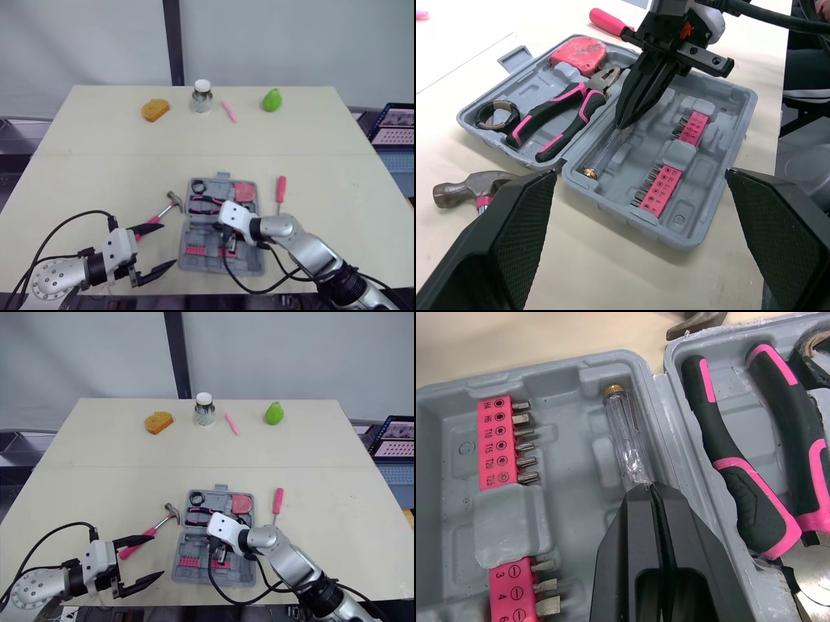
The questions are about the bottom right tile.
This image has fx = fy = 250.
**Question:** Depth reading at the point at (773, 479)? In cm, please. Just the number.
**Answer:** 11.8

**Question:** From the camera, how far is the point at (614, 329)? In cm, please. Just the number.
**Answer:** 16.6

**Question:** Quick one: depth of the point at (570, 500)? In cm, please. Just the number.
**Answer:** 11.6

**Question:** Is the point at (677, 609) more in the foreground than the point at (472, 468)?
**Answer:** Yes

